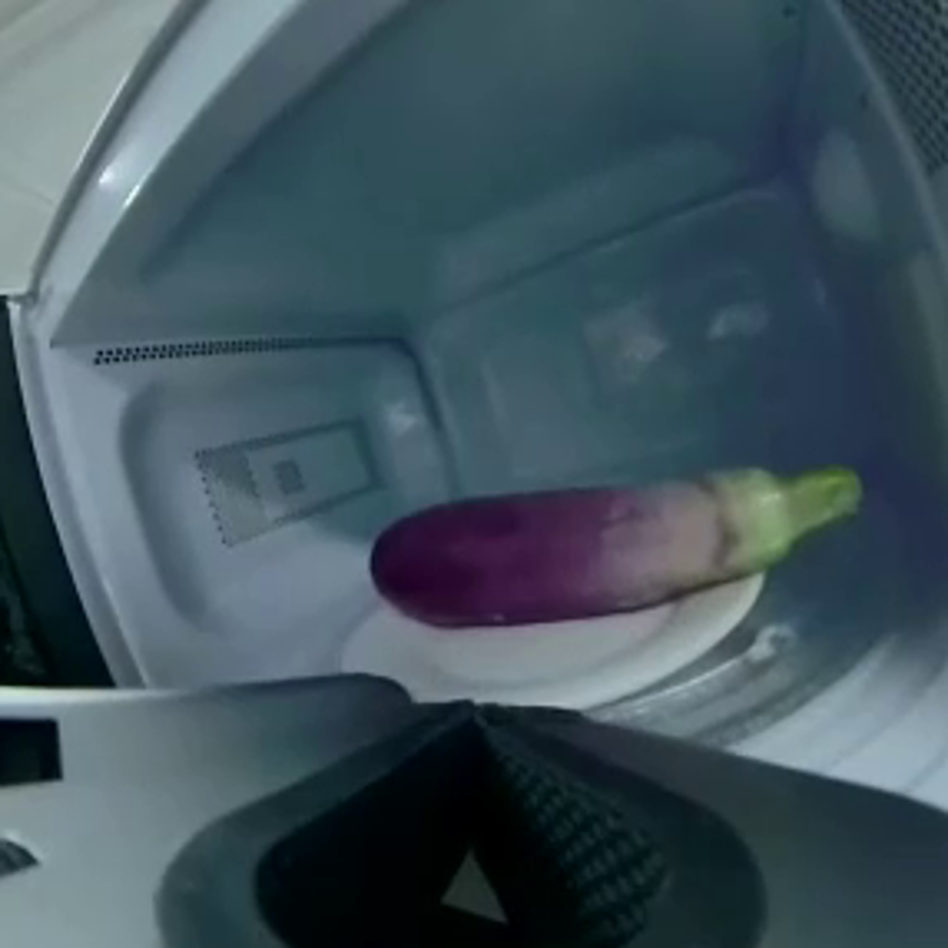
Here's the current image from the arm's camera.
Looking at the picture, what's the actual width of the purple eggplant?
3.9 cm

